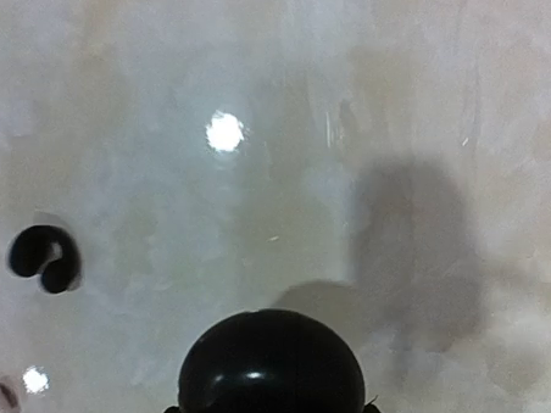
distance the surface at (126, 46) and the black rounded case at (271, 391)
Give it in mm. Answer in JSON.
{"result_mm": 124}
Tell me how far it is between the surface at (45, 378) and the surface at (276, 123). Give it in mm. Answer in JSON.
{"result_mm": 140}
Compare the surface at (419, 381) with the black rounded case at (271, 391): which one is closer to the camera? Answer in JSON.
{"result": "black rounded case at (271, 391)"}
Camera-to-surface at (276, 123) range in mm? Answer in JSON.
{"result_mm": 133}
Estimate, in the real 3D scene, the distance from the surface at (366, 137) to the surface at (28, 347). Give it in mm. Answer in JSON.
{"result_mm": 157}
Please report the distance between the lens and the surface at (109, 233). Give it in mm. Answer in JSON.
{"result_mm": 140}
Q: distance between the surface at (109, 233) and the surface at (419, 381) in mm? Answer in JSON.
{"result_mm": 124}
